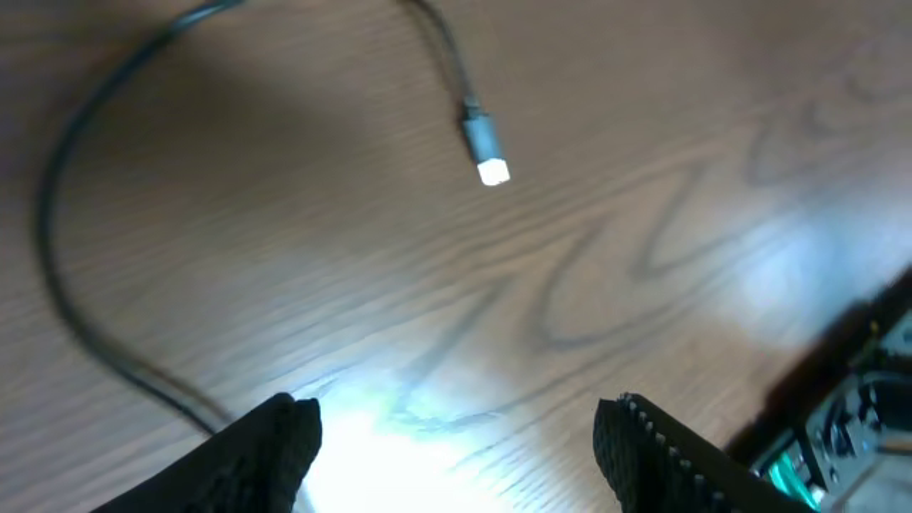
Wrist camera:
Query: Is the small silver-tipped plug located at (485,150) higher or lower than the gripper's aim point in the wrist camera, and by what distance? Use centimeters. A rough figure will do. Leave out the unit. Positive means up.
Result: +1
Query: Determine if the small silver-tipped plug located at (485,150) is positioned left of the end effector. Write 1 for yes and 0 for no.
Result: 0
Query: tcp to the small silver-tipped plug located at (485,150) along the approach axis, how far
Use centimeters. A rough figure will do. Leave out the unit.
Result: 20
